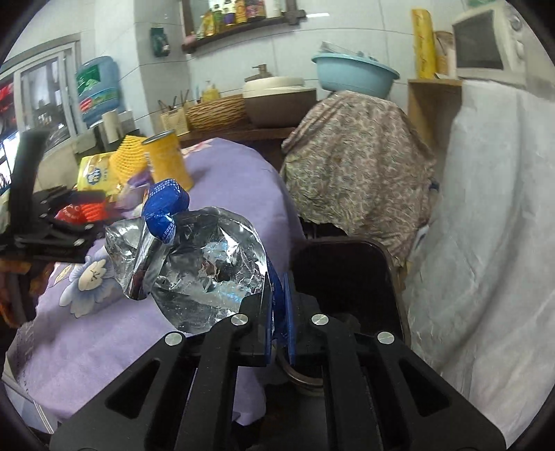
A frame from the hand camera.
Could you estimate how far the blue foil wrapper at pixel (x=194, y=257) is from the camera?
11.4 centimeters.
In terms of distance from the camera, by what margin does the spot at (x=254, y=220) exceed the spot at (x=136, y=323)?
10.2 centimeters.
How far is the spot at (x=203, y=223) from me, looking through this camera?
11.7 centimeters.
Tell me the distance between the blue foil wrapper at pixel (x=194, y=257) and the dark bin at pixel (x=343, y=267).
41.2 centimeters.
